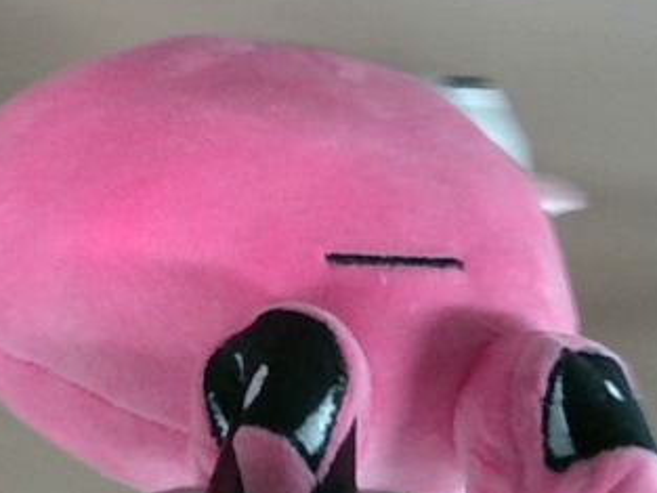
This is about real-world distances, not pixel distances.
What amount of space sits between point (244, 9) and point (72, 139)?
1.139 feet

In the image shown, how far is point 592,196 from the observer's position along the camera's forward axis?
2.300ft

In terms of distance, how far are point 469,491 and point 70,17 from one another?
41.3cm

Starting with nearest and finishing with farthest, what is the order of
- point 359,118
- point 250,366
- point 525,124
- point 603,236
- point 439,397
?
point 250,366 → point 439,397 → point 359,118 → point 525,124 → point 603,236

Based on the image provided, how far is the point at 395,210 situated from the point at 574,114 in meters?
0.512

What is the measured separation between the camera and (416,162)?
0.653ft

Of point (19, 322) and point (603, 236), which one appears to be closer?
point (19, 322)

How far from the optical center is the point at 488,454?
0.162m

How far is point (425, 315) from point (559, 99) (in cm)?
50.9

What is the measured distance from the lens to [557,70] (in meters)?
0.634

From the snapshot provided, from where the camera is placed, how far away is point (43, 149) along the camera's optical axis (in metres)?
0.199

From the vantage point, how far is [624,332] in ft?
2.574

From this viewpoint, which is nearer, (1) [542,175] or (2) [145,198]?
(2) [145,198]

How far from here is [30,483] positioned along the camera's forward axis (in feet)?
2.004

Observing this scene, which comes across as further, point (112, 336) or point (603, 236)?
point (603, 236)

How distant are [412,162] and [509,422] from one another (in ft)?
0.226

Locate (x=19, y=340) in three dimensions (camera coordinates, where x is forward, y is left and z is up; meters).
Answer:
(0.187, 0.070, -0.021)

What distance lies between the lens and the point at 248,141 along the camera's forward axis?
19.6 centimetres

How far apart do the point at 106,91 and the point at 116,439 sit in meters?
0.087

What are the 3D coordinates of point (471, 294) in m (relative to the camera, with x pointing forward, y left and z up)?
(0.186, -0.033, -0.011)

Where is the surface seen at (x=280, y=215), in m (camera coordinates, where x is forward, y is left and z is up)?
(0.188, 0.011, 0.008)

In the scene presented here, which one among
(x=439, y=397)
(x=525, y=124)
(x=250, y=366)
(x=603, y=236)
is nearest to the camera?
(x=250, y=366)

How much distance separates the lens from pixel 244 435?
0.137 metres
